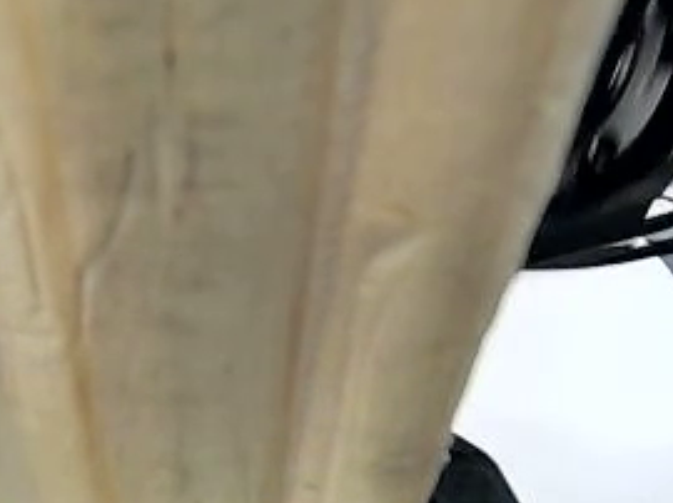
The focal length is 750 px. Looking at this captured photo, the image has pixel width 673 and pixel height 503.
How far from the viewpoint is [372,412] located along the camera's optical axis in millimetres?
57

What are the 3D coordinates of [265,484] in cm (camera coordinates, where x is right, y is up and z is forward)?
(-0.5, -1.8, 5.7)

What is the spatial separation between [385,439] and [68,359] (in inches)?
0.97

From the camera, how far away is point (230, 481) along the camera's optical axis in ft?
0.184

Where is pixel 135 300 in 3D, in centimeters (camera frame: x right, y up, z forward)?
(-1.3, -0.3, 5.0)

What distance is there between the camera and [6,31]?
0.043 m

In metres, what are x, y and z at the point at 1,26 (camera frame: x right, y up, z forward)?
(-0.019, 0.013, 0.043)

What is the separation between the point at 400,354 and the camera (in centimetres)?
5.6

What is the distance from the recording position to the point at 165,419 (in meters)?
0.053

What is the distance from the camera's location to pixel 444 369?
5.8 cm

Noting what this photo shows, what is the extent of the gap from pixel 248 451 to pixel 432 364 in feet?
0.049

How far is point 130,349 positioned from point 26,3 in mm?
23

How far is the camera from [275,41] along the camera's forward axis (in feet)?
0.151

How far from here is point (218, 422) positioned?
5.4 cm

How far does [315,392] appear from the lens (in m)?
0.055
